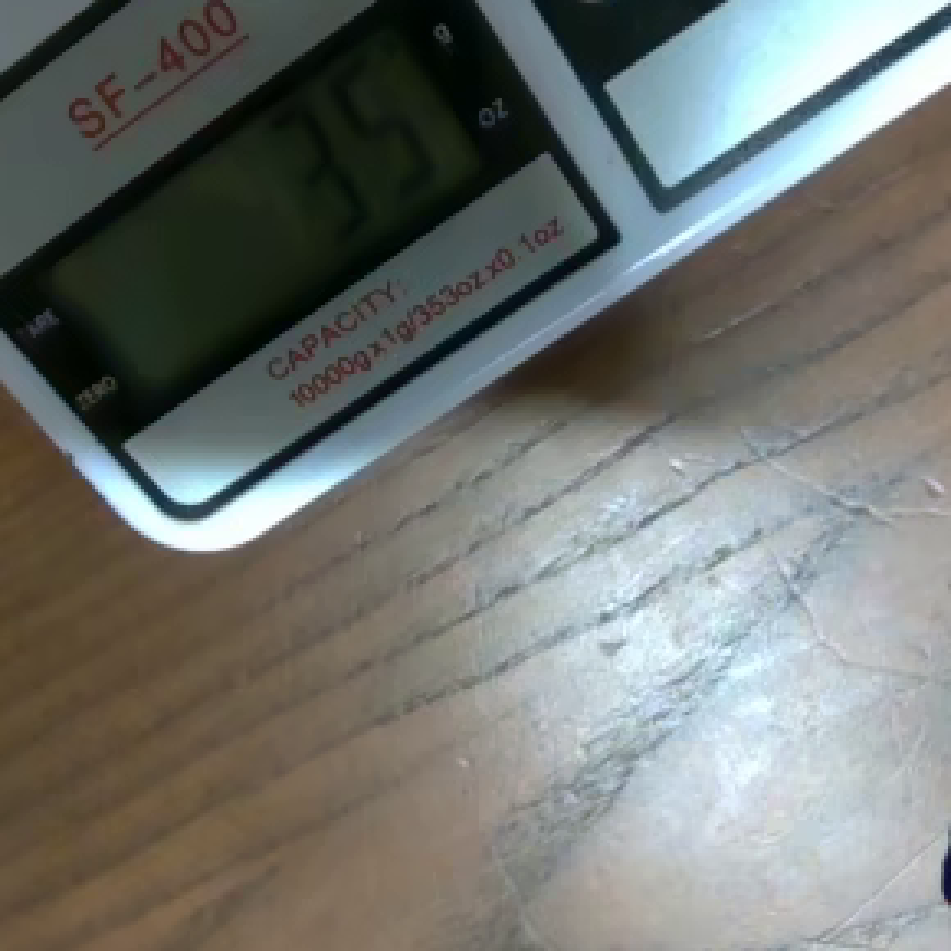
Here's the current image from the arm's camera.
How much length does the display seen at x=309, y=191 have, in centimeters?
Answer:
~5.1 cm
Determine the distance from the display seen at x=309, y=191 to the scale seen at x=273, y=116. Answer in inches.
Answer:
~0.4 in
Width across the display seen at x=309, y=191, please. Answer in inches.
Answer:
~0.8 in
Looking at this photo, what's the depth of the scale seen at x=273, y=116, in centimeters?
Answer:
~12.2 cm
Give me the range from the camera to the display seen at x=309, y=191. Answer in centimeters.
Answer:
~12.5 cm
